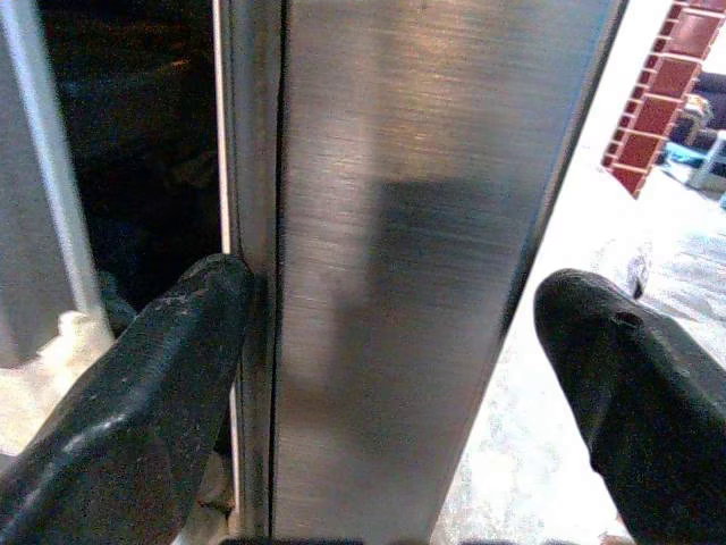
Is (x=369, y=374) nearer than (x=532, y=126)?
No

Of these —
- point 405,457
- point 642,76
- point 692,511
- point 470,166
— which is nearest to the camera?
point 692,511

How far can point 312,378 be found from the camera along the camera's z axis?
116mm

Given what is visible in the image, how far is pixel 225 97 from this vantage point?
84 mm

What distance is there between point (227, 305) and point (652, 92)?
0.669 m

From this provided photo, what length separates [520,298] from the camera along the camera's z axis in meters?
0.101

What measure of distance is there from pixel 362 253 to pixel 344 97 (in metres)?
0.031

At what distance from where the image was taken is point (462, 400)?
0.116 meters

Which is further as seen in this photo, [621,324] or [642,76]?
[642,76]

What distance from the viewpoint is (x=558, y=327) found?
0.294 ft

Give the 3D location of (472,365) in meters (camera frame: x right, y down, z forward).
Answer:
(0.025, 0.022, 0.110)

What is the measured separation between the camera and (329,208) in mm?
92

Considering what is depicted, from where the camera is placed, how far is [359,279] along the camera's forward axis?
0.327 ft

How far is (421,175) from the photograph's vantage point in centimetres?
8.7

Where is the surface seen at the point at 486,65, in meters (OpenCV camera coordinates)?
(0.020, -0.035, 0.077)

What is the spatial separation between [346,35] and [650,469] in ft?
0.268

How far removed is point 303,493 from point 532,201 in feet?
0.354

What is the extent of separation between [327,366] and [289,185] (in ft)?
0.152

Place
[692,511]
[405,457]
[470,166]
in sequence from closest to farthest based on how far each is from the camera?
1. [692,511]
2. [470,166]
3. [405,457]

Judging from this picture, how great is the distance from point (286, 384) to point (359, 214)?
2.01 inches

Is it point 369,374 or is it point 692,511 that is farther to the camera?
point 369,374

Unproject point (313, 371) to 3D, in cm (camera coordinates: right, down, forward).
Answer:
(-1.3, 2.5, 11.4)

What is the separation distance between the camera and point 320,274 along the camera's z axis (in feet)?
0.327
